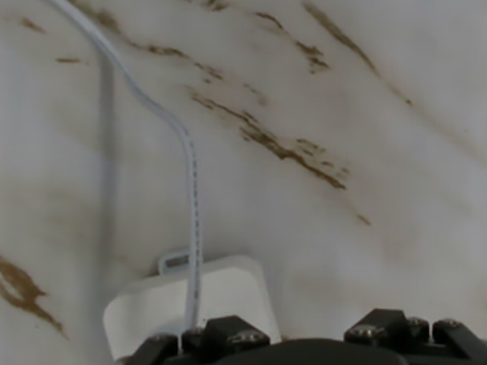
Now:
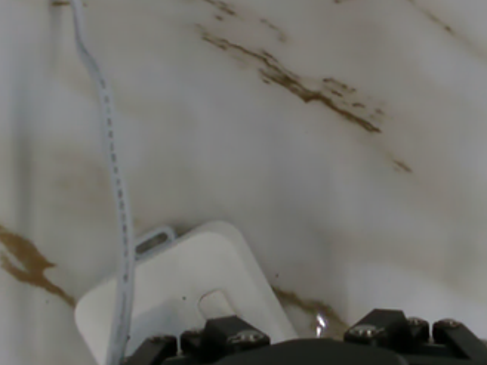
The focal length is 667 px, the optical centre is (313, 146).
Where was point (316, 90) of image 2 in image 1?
[290, 149]
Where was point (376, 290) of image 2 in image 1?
[334, 325]
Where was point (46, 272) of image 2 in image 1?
[38, 300]
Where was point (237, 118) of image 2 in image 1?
[219, 170]
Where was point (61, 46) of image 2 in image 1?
[63, 98]
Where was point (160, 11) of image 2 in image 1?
[155, 71]
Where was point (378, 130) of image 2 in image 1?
[343, 187]
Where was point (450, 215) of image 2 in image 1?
[403, 264]
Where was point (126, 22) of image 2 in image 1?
[124, 80]
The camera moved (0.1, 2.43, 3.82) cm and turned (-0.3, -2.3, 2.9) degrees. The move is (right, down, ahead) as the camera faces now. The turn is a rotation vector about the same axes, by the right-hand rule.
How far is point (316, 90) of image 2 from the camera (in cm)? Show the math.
In image 1: (290, 149)
Lens distortion: small
Without the rotation = (290, 149) rotated by (0.3, 2.3, -2.9) degrees = (317, 146)
Shift in y = 146 − 90 = 56 px
Pixels from centre = 146 − 146 = 0 px
Depth = (focal length × move down − pixels from centre × move ahead) / shift = (667 × 2.43 − 0 × 3.82) / 56 = (1620.81 − 0) / 56 = 1620.81 / 56 = 28.9 cm
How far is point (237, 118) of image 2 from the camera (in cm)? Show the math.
In image 1: (219, 170)
Lens distortion: small
Without the rotation = (219, 170) rotated by (0.3, 2.3, -2.9) degrees = (247, 170)
Shift in y = 170 − 118 = 52 px
Pixels from centre = 170 − 146 = 24 px
Depth = (focal length × move down − pixels from centre × move ahead) / shift = (667 × 2.43 − 24 × 3.82) / 52 = (1620.81 − 91.68) / 52 = 1529.13 / 52 = 29.4 cm
